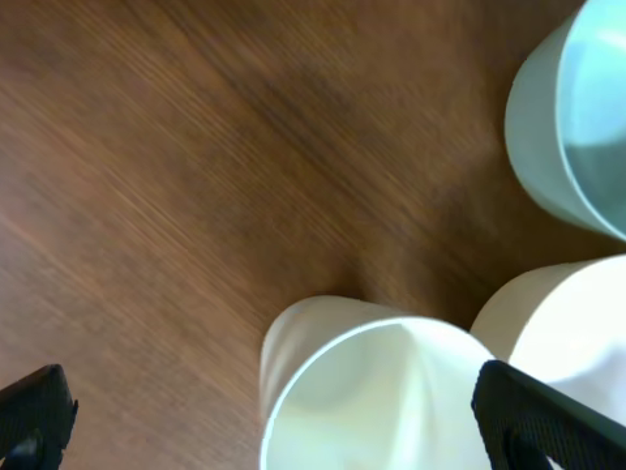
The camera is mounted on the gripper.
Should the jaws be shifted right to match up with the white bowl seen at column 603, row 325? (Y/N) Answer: Y.
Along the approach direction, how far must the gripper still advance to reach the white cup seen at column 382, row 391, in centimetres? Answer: 6.7
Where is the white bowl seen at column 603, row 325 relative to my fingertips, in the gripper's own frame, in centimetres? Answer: right: 16.4, down: 6.1, forward: 9.9
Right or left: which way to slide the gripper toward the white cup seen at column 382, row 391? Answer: right
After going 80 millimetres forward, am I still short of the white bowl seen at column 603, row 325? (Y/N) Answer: Y.
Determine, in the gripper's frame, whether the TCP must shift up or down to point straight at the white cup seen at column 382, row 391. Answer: down
